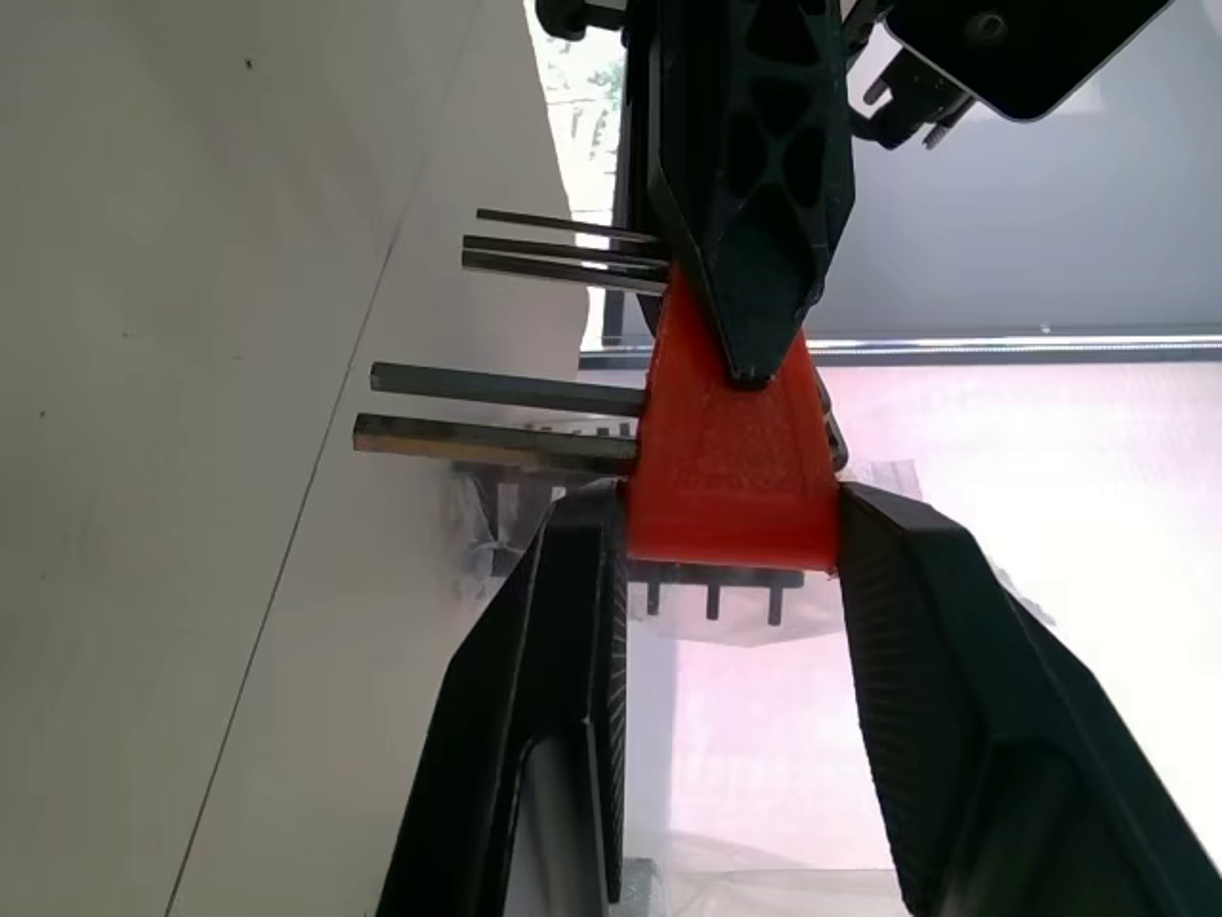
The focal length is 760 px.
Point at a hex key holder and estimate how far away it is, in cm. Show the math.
Location: (730, 457)
Opposite edges: (642, 416), (823, 425)
Size in pixels = sqrt((823 - 642)^2 + (425 - 416)^2) = 181 px
Physical size: about 2.3 cm
Depth = focal length * physical size / size in pixels = 760 * 2.3 / 181 = 9.7 cm
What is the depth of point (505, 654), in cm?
6.8
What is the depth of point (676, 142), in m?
0.096
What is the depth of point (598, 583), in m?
0.073
